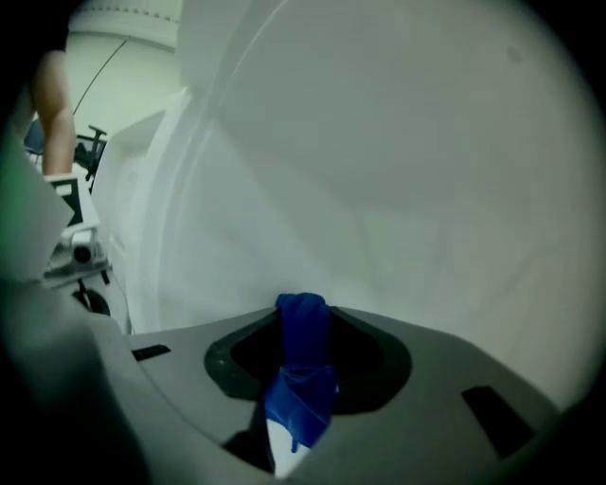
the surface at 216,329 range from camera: 6.1 centimetres
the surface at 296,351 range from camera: 8.7 centimetres
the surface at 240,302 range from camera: 10.0 centimetres
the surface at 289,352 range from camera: 8.7 centimetres
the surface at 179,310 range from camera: 7.3 centimetres
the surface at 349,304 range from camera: 14.9 centimetres
